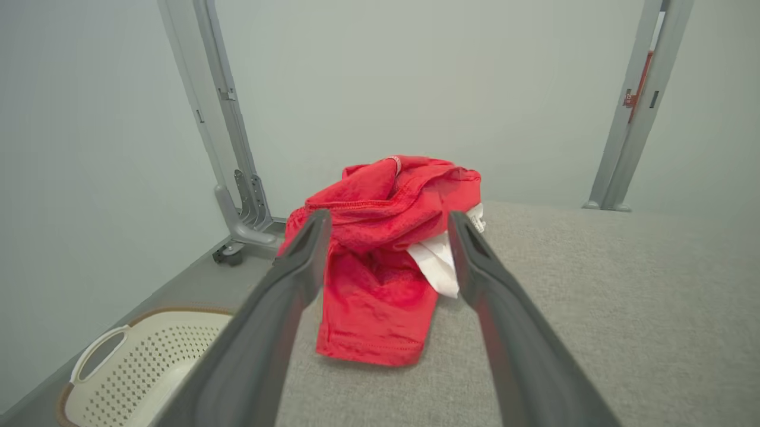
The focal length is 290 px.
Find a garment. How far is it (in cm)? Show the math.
Position in the image: (392, 200)
Edges: (327, 355), (404, 156)
Apparent size = √((404 - 327)² + (355 - 156)²) = 213 px
Actual size ≈ 19.4 cm
Depth = focal length × actual size / apparent size = 290 × 19.4 / 213 = 26.4 cm
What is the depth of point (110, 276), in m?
0.619
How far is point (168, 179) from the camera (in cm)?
73.0
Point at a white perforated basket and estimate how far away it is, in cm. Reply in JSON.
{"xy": [149, 374], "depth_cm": 52.3}
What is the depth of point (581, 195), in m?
0.695
